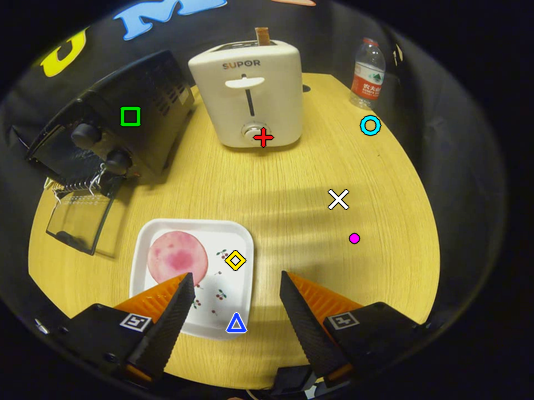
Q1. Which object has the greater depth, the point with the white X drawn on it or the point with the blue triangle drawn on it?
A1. The point with the white X drawn on it.

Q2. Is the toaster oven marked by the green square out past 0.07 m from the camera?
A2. Yes.

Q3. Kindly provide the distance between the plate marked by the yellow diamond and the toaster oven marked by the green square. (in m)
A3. 0.23 m.

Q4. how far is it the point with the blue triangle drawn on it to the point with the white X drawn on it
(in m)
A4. 0.19 m.

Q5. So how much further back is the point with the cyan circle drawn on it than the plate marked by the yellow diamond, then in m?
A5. 0.10 m.

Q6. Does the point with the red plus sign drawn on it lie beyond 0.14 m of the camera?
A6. Yes.

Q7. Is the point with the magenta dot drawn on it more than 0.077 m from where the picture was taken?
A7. Yes.

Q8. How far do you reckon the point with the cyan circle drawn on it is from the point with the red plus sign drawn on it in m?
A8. 0.23 m.

